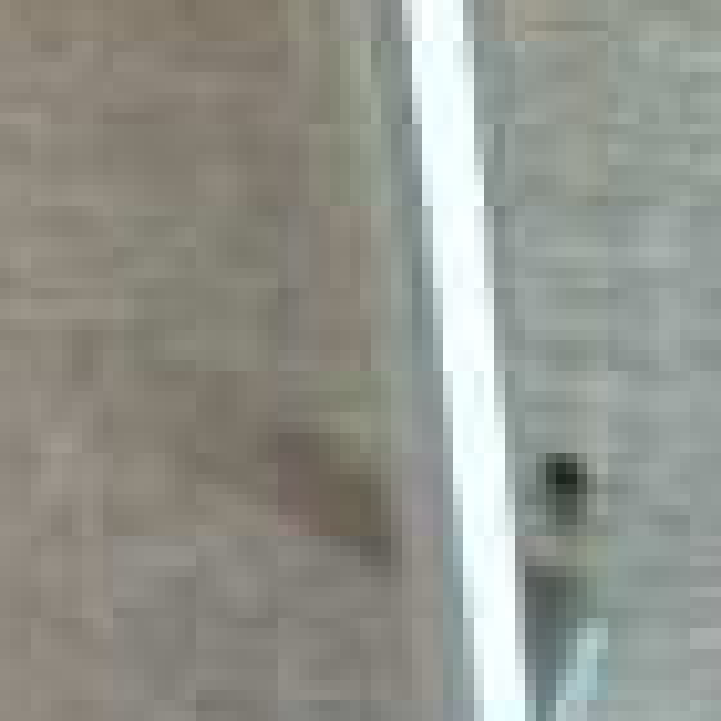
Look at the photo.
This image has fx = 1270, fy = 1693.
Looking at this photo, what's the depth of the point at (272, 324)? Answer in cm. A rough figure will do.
around 16 cm
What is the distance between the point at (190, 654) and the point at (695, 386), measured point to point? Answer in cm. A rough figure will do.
around 8 cm
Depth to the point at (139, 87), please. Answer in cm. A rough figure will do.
around 16 cm
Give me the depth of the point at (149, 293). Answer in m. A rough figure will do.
around 0.17 m
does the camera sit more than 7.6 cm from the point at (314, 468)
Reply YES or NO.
YES
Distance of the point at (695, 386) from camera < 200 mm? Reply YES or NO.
YES
